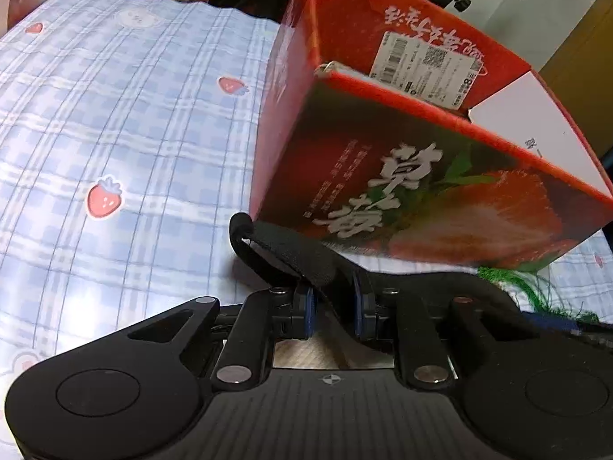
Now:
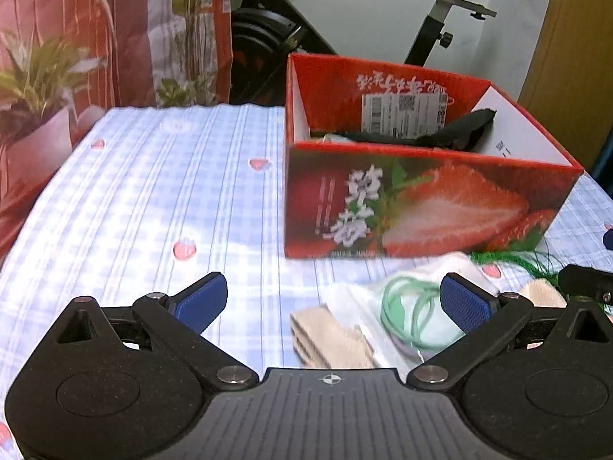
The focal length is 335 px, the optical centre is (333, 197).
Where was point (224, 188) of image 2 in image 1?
[177, 111]
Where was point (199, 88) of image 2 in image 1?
out of view
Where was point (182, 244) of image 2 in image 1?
[103, 189]
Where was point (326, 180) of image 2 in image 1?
[355, 148]
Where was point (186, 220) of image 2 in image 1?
[114, 151]
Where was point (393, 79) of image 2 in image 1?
[429, 25]
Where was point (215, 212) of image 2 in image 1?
[157, 145]
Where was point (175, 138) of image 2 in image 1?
[129, 33]
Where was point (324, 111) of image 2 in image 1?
[331, 37]
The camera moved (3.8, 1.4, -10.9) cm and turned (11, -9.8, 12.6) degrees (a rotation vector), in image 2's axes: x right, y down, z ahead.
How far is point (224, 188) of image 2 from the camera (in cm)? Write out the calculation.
Match in image 1: (177, 111)
Lens distortion: too large to triangulate
Estimated depth ≈ 38.0 cm
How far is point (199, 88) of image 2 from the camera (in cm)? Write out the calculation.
Match in image 1: out of view, so can't triangulate
Estimated depth ≈ 84.8 cm
